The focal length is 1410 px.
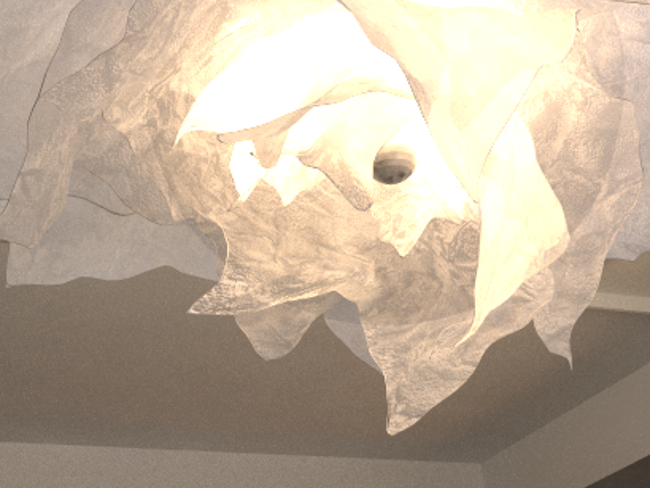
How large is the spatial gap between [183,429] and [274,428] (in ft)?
1.20

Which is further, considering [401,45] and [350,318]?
[350,318]

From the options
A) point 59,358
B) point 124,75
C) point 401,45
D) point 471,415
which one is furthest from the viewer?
point 471,415

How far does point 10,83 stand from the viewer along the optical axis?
144 cm

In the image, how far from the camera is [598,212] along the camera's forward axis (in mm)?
1593

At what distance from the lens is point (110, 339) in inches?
186

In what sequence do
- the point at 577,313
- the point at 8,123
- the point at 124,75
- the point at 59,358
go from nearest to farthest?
the point at 124,75 < the point at 8,123 < the point at 577,313 < the point at 59,358

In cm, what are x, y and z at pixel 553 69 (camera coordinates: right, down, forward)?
(24, -18, 148)

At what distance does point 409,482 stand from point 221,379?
1471 mm

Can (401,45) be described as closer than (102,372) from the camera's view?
Yes

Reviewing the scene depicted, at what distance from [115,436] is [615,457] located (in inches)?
78.3

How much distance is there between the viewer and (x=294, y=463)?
6.12 metres

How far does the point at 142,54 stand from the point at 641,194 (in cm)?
63

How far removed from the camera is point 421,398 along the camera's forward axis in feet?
4.86

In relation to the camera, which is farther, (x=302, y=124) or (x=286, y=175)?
(x=286, y=175)

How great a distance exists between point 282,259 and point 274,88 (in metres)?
0.24

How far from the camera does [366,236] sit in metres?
1.63

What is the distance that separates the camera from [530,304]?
1.56 m

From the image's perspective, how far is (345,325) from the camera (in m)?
1.87

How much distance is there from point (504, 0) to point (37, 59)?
0.48 meters

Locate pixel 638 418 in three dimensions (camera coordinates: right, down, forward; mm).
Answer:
(1194, 666, 5355)

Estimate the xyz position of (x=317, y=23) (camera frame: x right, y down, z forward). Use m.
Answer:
(-0.01, -0.21, 1.32)

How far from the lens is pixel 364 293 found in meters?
1.58
